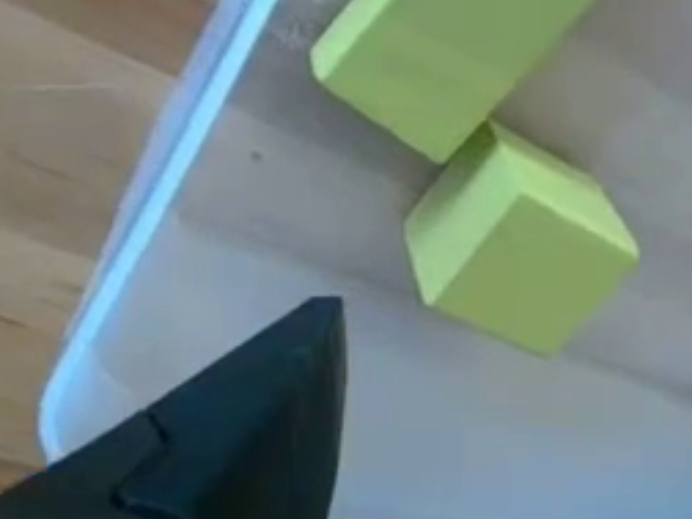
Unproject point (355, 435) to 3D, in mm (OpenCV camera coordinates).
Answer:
(3, 44, 231)

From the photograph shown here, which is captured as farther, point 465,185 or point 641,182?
point 641,182

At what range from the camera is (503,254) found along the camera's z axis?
6.22 inches

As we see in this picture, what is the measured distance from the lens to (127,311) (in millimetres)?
199

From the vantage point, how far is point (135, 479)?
2.65 inches

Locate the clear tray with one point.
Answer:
(251, 9)

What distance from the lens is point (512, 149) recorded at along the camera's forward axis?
166 mm

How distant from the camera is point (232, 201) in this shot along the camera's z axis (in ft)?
0.615

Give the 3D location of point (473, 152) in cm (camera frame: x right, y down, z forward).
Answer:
(2.5, -2.1, 17.0)

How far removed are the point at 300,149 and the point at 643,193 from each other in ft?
0.261

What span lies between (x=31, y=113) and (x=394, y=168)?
0.231ft

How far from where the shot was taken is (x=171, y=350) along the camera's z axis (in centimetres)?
20.7

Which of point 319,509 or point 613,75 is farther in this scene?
point 613,75

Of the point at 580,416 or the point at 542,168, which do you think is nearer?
the point at 542,168

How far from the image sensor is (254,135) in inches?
7.04

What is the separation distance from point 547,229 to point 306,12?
60mm

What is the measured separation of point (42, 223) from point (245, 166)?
4.1cm

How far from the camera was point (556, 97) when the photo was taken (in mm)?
182
